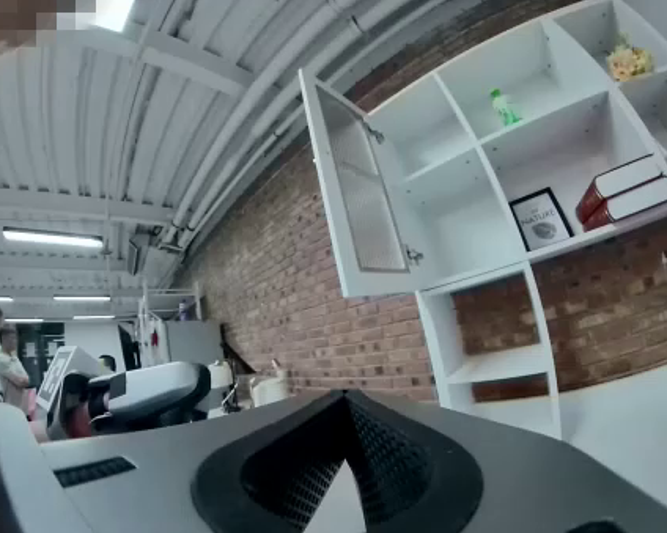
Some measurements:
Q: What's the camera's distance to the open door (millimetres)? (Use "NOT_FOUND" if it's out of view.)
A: 546
